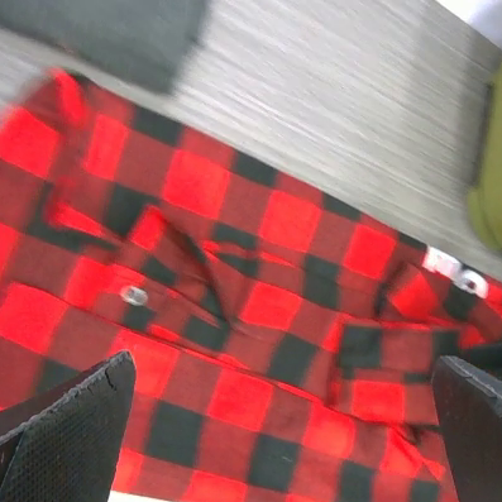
The sideways direction that takes the gripper toward the plaid shirt located at (237, 329) is left.
The gripper lines up with the grey shirt located at (85, 25) by moving to the left.
The way the grey shirt located at (85, 25) must go, vertically in the frame, to land at the plaid shirt located at (237, 329) is down.
